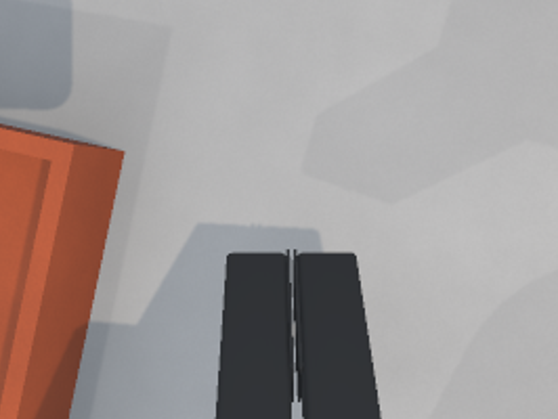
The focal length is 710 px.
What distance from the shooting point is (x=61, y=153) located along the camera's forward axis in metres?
0.174

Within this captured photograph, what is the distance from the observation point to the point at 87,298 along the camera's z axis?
0.654 feet

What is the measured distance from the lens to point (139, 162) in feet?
0.655

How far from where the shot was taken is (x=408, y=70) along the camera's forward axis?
0.182 metres

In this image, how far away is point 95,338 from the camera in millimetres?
204
